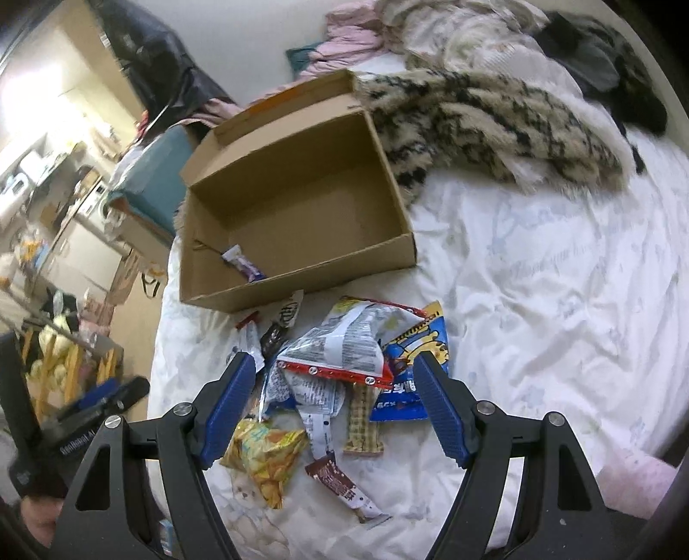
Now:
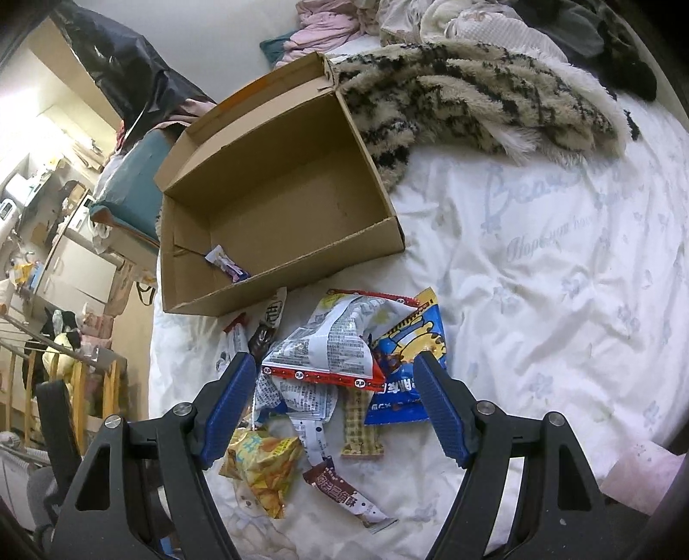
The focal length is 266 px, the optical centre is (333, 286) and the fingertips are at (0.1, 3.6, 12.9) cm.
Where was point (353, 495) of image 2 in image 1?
[352, 489]
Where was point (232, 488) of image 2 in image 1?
[229, 479]
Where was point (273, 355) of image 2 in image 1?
[289, 351]
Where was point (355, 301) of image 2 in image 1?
[369, 307]
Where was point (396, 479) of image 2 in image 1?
[393, 476]
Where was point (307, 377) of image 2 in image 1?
[320, 372]
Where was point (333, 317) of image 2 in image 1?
[349, 319]
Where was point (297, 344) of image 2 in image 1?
[313, 341]
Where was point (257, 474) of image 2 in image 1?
[261, 463]
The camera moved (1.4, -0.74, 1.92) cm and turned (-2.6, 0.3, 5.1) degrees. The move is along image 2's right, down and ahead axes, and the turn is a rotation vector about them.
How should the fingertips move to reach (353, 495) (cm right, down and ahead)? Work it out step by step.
In image 1: (352, 489)
Lens distortion: too large to triangulate
Depth by eye ~ 16.7 cm
Right of the camera ~ 1.6 cm
Down from the camera ~ 17.0 cm
Offset = (right, down, depth) - fingertips = (1.6, 17.0, 16.7) - (0.1, 3.6, 12.9) = (1.5, 13.4, 3.8) cm
Would the fingertips close on that exact spot? no
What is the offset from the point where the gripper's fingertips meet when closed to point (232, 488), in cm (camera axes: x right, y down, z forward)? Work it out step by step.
In image 1: (229, 479)
Lens distortion: too large to triangulate
Depth by eye ~ 22.4 cm
Right of the camera ~ -11.7 cm
Down from the camera ~ 23.3 cm
Offset = (right, down, depth) - fingertips = (-11.7, 23.3, 22.4) - (0.1, 3.6, 12.9) = (-11.8, 19.7, 9.5) cm
Would the fingertips close on that exact spot? no
